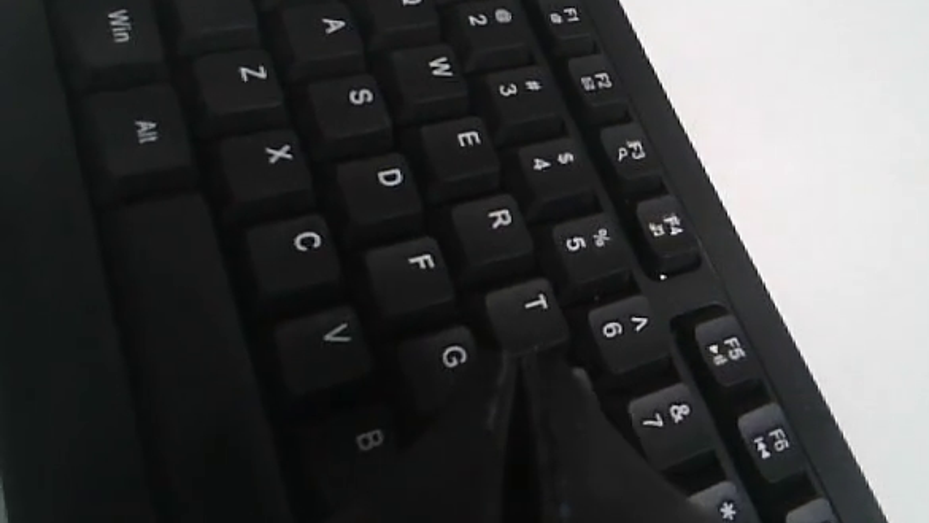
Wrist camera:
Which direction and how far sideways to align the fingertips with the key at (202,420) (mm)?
left: 51mm

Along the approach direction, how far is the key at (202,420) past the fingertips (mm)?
around 8mm

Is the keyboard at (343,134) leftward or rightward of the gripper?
left

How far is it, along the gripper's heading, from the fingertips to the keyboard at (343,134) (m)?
around 0.051m

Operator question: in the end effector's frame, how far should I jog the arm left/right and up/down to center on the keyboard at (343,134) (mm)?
left: 33mm and up: 37mm

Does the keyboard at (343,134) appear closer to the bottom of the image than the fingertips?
no

